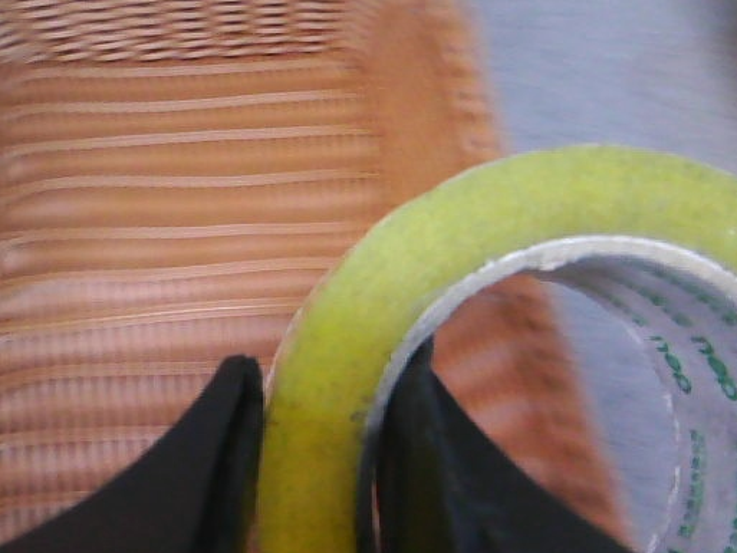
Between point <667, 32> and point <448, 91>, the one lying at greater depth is point <667, 32>.
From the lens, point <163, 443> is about 0.085 m away.
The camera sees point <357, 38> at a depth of 0.349 m.
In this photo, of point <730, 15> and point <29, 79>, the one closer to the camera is point <29, 79>.
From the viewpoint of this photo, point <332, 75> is 0.352 m away.
